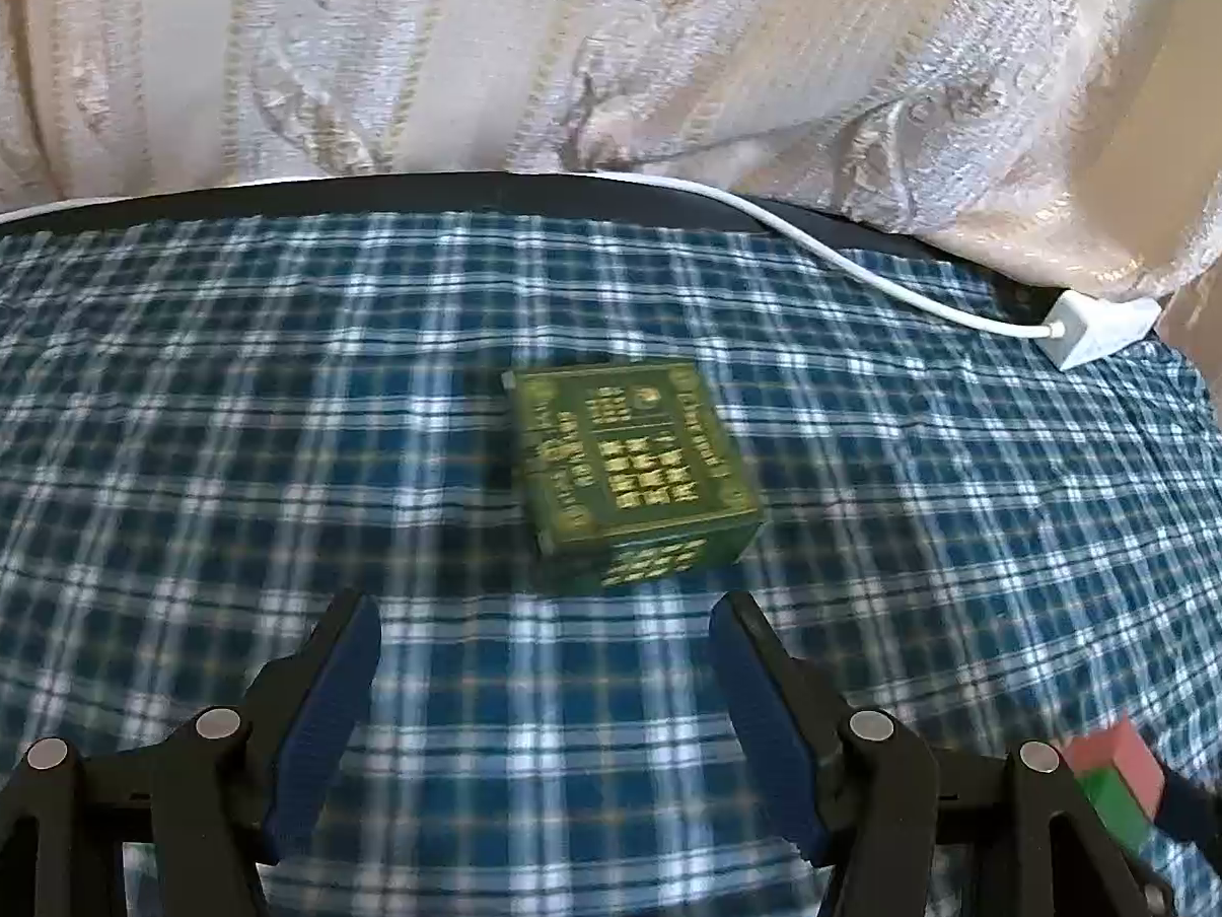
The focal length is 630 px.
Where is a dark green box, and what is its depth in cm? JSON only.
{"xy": [637, 486], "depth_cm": 17.4}
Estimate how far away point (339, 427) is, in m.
0.218
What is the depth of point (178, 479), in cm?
19.7
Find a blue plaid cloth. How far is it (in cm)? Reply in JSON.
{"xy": [33, 486], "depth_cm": 18.5}
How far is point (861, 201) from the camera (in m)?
0.313
